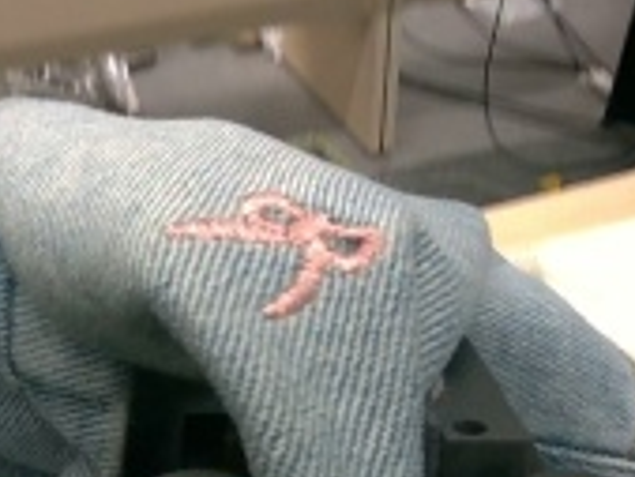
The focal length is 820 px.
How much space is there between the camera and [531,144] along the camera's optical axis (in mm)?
1941

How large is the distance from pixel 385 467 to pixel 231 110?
2131 millimetres

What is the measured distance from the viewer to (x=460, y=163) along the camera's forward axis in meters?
1.880

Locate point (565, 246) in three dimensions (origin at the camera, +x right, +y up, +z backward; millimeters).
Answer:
(149, -6, -504)

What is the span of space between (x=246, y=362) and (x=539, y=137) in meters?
1.971

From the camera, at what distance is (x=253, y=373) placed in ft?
0.252

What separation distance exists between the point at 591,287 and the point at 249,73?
1984 mm

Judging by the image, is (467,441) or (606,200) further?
(606,200)

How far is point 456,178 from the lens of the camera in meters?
1.832

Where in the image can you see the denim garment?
(231, 354)

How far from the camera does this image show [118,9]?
5.098ft

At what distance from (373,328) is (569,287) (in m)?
0.415

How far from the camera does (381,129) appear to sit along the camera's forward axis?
76.14 inches

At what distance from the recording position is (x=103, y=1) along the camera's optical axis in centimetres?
153.1

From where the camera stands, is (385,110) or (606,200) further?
(385,110)

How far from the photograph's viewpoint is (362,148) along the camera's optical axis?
6.469 ft

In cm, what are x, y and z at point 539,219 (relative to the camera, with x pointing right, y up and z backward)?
(13.9, 1.1, -52.7)
